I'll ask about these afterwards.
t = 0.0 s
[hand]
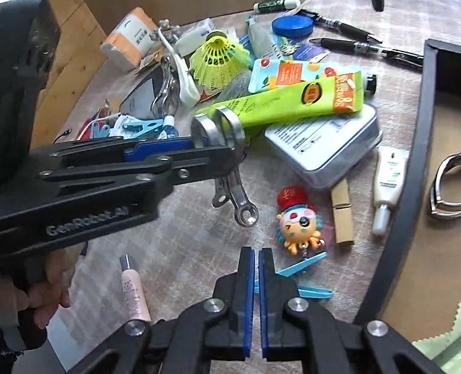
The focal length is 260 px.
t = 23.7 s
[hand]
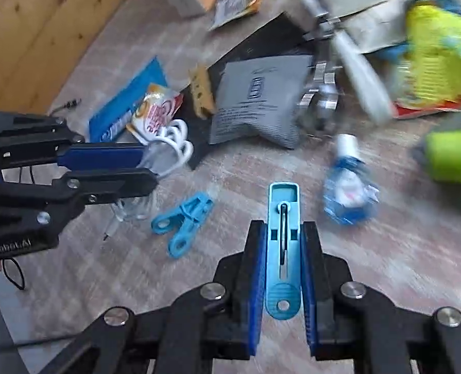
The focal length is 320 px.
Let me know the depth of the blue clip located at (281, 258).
11.2 cm
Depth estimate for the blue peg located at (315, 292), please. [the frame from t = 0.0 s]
15.1 cm
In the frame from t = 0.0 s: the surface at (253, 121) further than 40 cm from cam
no
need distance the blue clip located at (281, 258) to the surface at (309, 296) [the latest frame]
2.8 cm
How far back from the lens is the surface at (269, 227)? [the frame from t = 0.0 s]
19.3 cm
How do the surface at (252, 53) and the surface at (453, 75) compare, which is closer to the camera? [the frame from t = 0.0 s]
the surface at (453, 75)
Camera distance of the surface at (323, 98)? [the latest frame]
19.3 cm
